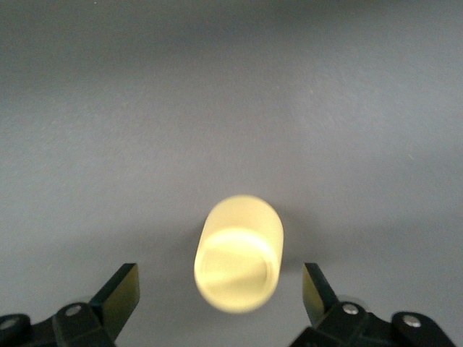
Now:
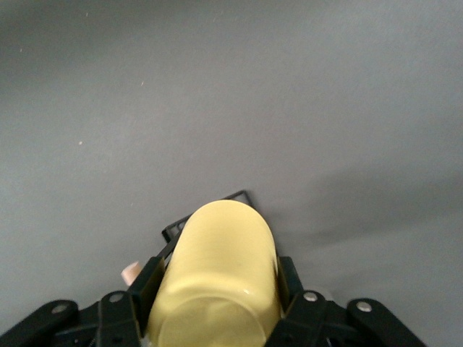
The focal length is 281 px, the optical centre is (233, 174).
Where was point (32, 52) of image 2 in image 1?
out of view
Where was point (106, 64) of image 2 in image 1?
out of view
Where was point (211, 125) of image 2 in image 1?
[24, 253]
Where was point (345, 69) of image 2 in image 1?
[187, 219]
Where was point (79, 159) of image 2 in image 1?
out of view
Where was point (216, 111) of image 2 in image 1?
[33, 238]
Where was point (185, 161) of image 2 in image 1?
out of view
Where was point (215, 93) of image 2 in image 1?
[34, 216]
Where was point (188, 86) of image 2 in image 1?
[1, 201]
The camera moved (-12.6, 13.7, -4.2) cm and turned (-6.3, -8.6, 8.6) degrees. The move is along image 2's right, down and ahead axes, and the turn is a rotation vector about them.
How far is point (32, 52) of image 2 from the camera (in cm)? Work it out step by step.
Match in image 1: out of view, so can't triangulate
Estimated depth ≈ 38.1 cm
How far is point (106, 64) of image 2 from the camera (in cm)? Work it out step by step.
Match in image 1: out of view, so can't triangulate
Estimated depth ≈ 36.6 cm
